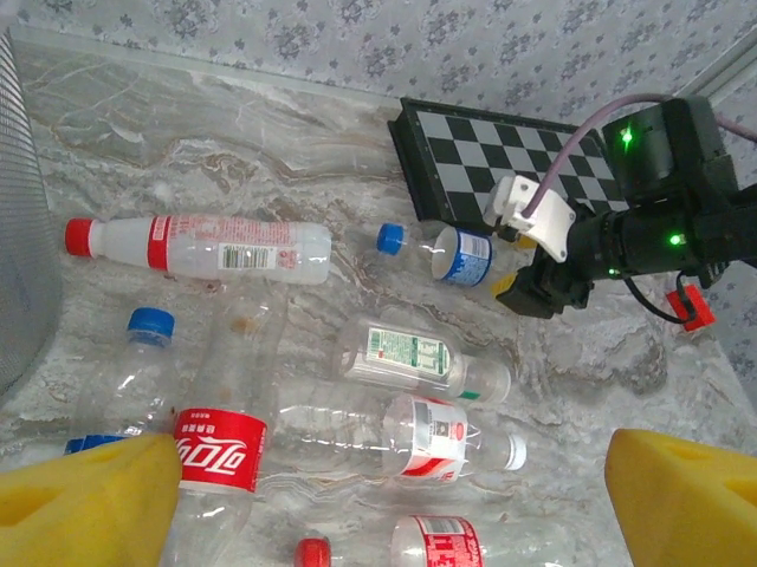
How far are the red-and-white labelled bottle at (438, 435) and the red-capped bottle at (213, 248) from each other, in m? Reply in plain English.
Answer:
The red-and-white labelled bottle at (438, 435) and the red-capped bottle at (213, 248) are 0.231 meters apart.
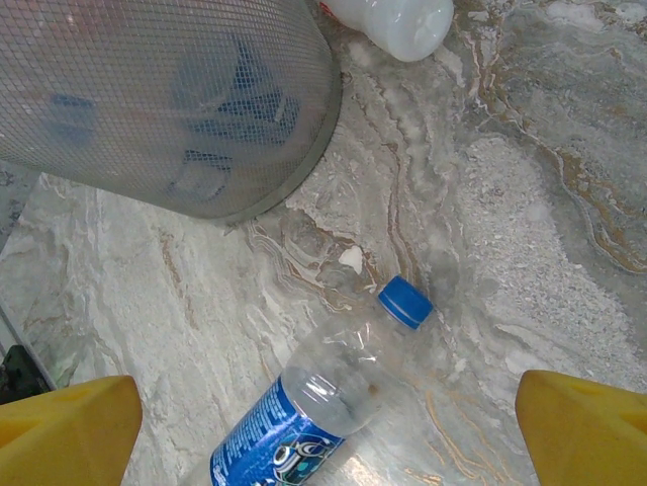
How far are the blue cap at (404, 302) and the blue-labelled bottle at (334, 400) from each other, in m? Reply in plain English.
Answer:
The blue cap at (404, 302) and the blue-labelled bottle at (334, 400) are 0.075 meters apart.
